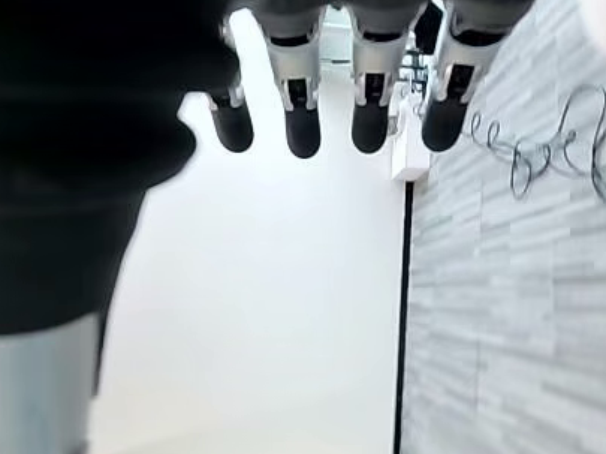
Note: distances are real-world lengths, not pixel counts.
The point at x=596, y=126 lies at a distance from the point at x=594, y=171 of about 11 cm.
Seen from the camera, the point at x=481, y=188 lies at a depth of 175 cm.
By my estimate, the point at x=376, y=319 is 246 cm from the camera.
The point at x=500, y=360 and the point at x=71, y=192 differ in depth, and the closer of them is the point at x=71, y=192.
